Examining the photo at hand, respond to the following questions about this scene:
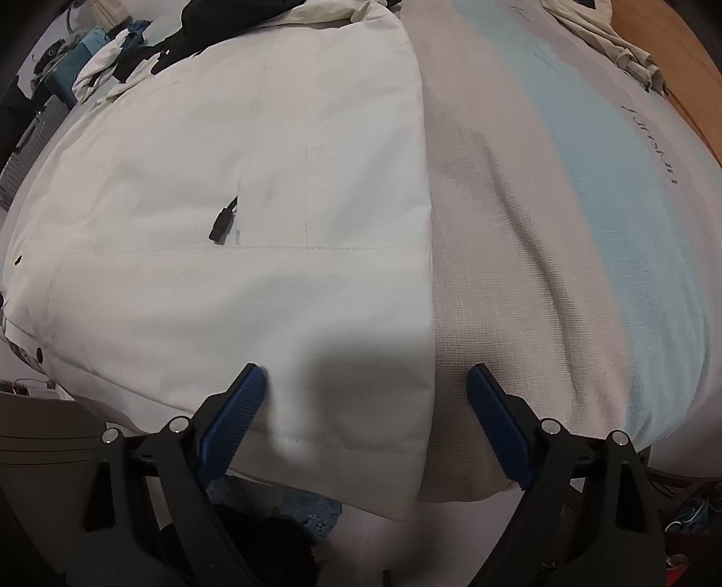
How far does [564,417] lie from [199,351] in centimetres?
16.9

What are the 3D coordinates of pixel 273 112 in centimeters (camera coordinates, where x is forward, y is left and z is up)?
(14.5, 6.2, 11.8)

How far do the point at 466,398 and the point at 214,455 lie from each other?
9.8 centimetres

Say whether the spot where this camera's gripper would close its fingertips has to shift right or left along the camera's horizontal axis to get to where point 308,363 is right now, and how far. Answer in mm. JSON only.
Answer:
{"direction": "left", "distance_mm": 25}

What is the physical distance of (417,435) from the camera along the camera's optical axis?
3.92 inches

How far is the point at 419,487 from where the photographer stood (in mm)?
97

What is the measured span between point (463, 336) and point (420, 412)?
36 millimetres

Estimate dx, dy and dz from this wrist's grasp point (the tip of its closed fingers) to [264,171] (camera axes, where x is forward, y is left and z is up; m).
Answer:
(0.000, 0.056, 0.101)

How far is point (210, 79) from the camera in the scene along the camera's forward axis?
17.4 centimetres

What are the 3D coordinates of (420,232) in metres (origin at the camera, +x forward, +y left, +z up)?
(0.121, -0.023, 0.028)

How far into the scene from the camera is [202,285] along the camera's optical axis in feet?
0.371

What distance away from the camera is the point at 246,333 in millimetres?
108

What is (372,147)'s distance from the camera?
13.4 centimetres

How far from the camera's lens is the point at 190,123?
0.150 meters

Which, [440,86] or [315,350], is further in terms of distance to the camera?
[440,86]

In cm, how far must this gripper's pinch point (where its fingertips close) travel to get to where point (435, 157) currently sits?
11.4

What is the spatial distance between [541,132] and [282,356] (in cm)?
21.3

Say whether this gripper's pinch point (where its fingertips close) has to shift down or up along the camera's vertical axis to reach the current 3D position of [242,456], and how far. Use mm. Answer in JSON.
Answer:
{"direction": "down", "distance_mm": 38}

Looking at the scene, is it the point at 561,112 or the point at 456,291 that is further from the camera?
the point at 561,112

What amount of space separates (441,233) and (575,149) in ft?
0.461

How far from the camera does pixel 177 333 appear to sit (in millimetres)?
107

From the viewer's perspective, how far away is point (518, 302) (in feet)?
0.364

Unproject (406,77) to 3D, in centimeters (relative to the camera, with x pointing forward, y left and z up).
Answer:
(16.1, -2.8, 16.1)

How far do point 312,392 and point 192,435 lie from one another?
0.167 feet

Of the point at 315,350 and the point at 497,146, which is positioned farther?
the point at 497,146
